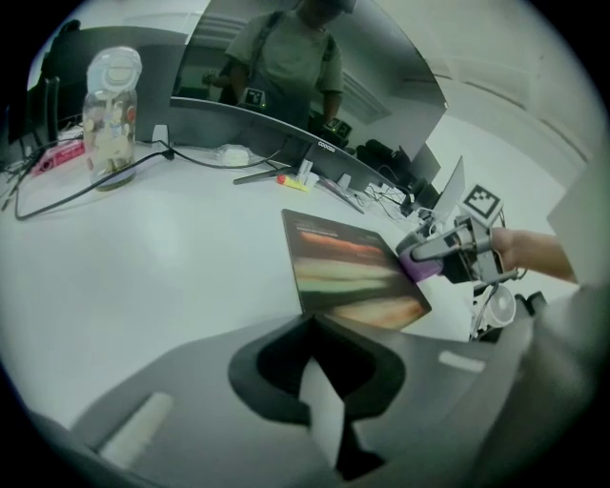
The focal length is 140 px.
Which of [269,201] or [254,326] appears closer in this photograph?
[254,326]

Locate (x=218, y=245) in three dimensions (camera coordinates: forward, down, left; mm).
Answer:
(128, 2, 87)

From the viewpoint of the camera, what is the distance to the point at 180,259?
99mm

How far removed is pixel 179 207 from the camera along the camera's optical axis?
5.34 inches

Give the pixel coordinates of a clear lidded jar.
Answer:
(111, 114)

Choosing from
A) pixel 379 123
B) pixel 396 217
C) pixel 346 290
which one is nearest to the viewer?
pixel 346 290

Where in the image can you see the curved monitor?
[305,87]

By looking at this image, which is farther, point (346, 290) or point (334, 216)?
point (334, 216)

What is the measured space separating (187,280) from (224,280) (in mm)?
30

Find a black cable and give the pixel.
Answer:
(77, 194)

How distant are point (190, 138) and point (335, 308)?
1.484 ft

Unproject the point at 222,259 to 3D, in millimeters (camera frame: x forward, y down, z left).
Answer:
(119, 14, 77)

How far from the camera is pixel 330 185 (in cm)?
37.7

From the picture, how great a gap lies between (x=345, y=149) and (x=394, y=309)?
1.100 ft

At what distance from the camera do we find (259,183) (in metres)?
0.26

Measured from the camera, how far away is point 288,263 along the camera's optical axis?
0.488ft

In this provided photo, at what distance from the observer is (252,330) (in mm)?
93

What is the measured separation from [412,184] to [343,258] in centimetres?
104.5

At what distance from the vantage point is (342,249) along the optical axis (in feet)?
0.68

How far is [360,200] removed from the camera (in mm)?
493
